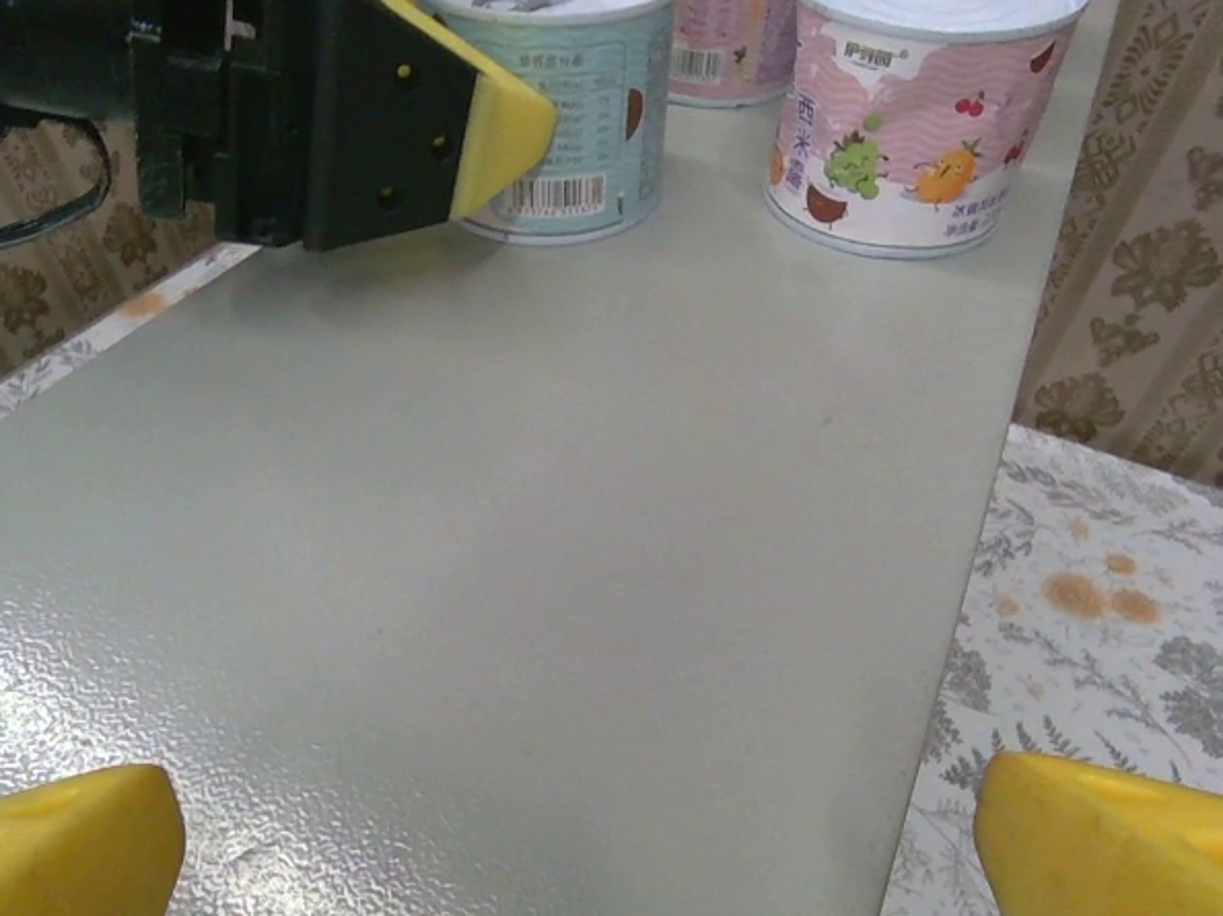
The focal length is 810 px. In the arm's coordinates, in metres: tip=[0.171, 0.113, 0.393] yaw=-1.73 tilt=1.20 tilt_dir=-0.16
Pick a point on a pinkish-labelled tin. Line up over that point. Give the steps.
Pinkish-labelled tin: pixel (736, 46)
Spot straight below the gripper: (581, 891)
Gap right in the picture ≈ 0.062 m
Gap up in the picture ≈ 0.280 m
Picture right, in the arm's axes = (cos(yaw), sin(yaw)) = (cos(-1.73), sin(-1.73)) = (-0.159, -0.987)
Picture up, in the arm's axes = (-sin(yaw), cos(yaw)) = (0.987, -0.159)
Move = gap right * picture right + gap up * picture up = 0.062 * (-0.159, -0.987) + 0.280 * (0.987, -0.159) = (0.267, -0.106) m
New position = tip + move = (0.171, 0.113) + (0.267, -0.106) = (0.438, 0.007) m
Length of the move = sqrt(0.267^2 + (-0.106)^2) = 0.287 m
Lined up before the move (within 0.02 m)? 0.287 >= 0.02, so no
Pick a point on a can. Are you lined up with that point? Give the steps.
Can: pixel (915, 108)
Spot straight below the gripper: (581, 891)
Gap right in the picture ≈ 0.090 m
Gap up in the picture ≈ 0.173 m
Picture right, in the arm's axes = (cos(yaw), sin(yaw)) = (cos(-1.73), sin(-1.73)) = (-0.159, -0.987)
Picture up, in the arm's axes = (-sin(yaw), cos(yaw)) = (0.987, -0.159)
Move = gap right * picture right + gap up * picture up = 0.090 * (-0.159, -0.987) + 0.173 * (0.987, -0.159) = (0.156, -0.116) m
New position = tip + move = (0.171, 0.113) + (0.156, -0.116) = (0.327, -0.003) m
Length of the move = sqrt(0.156^2 + (-0.116)^2) = 0.194 m
Lined up (within 0.02 m)? 0.194 >= 0.02, so no
